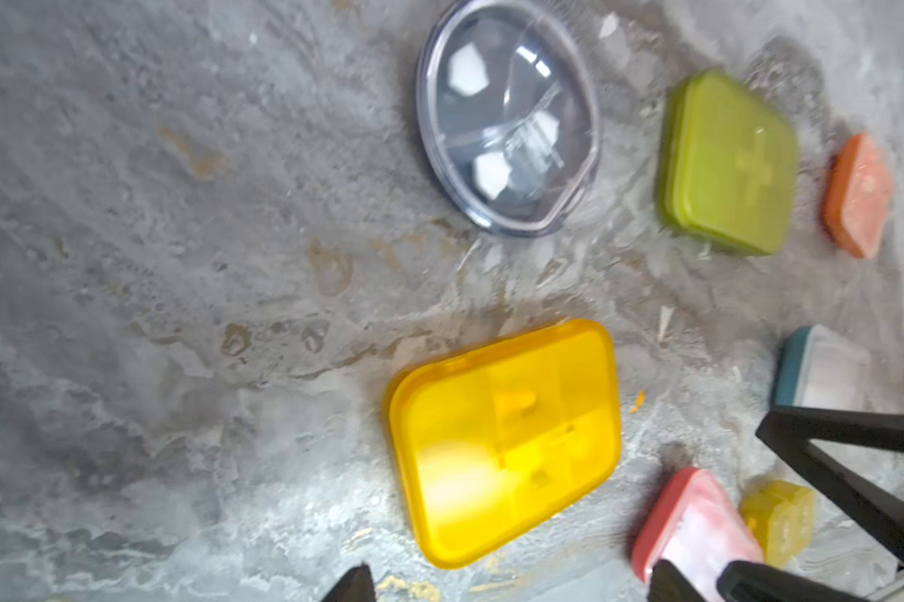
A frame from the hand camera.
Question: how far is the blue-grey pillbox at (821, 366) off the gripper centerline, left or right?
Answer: 21.5 centimeters right

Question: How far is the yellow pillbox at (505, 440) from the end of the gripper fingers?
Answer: 5.8 centimeters

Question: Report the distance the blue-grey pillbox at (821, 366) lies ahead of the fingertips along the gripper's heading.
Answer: 18.6 centimeters

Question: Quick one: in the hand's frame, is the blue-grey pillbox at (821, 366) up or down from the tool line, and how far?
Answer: 5.3 centimeters down

